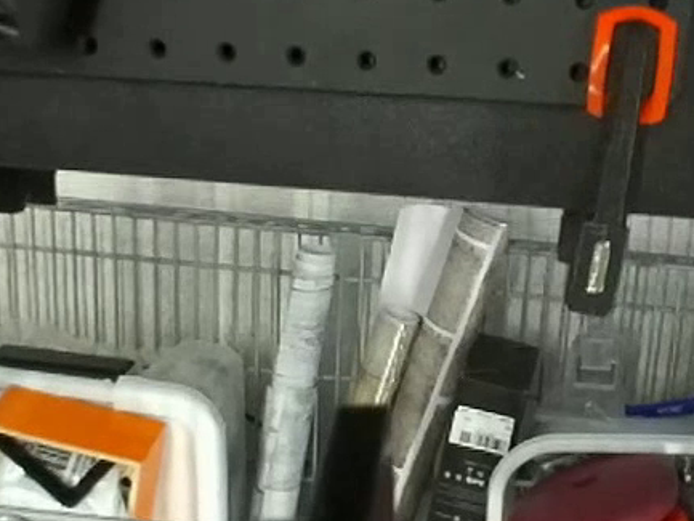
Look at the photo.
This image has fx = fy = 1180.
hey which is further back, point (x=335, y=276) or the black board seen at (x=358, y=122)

Point (x=335, y=276)

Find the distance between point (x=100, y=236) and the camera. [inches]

46 in

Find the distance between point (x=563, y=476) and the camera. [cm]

98 cm

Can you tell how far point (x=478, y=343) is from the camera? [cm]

107 cm

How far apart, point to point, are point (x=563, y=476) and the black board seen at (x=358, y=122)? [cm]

61 cm

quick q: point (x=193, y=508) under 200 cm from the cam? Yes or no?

Yes

